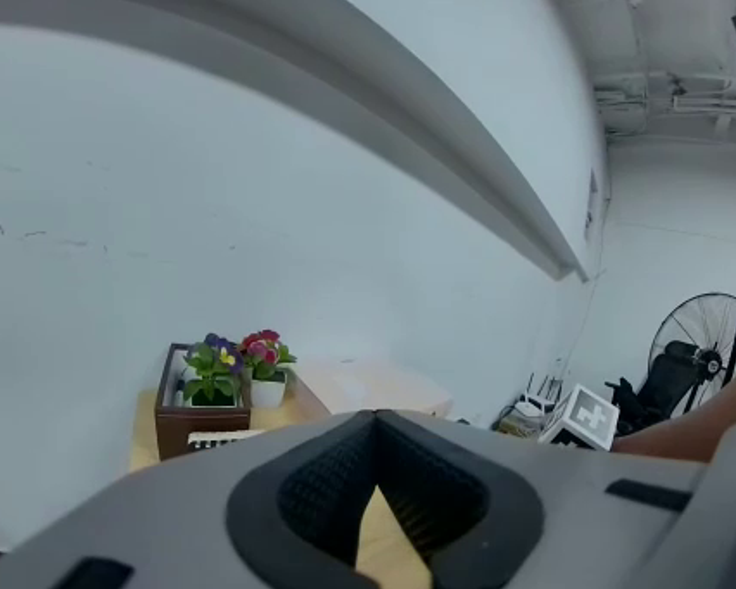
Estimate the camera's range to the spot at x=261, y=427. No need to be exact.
Around 419 millimeters.

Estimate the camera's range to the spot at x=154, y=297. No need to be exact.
Around 385 millimeters.

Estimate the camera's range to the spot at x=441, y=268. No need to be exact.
Around 822 millimeters.

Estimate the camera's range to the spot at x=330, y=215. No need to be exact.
Around 551 millimeters.

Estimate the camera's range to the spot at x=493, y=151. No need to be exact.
Around 640 millimeters.

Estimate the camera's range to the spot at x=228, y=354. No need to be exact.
Around 348 millimeters.

